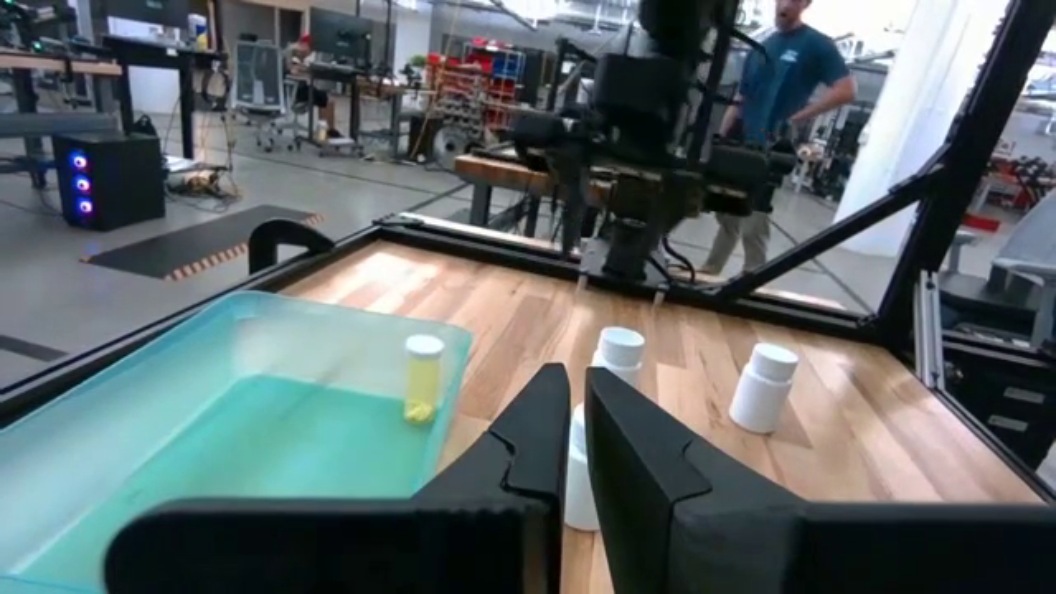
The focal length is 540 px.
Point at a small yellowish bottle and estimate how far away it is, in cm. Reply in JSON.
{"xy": [423, 345], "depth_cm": 38.2}
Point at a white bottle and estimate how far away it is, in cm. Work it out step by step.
Pixel: (764, 386)
Opposite edges: (750, 429), (777, 347)
Apparent size = √((777 - 750)² + (429 - 347)²) = 86 px
Actual size ≈ 7.7 cm
Distance = focal length × actual size / apparent size = 540 × 7.7 / 86 = 48.3 cm
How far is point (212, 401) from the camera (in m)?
0.387
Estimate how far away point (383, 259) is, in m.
0.727
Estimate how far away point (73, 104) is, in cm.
319.8
